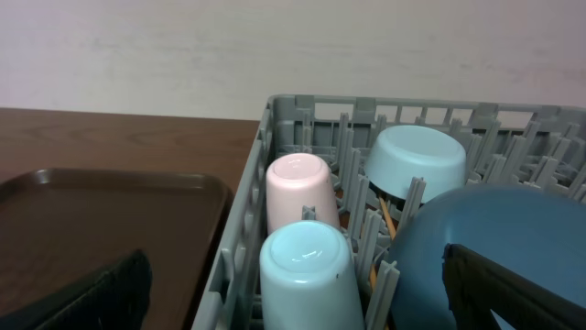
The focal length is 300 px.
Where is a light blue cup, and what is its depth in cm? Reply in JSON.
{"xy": [308, 278], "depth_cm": 16.6}
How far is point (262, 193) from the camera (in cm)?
30.0
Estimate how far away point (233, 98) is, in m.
0.60
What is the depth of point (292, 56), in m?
0.55
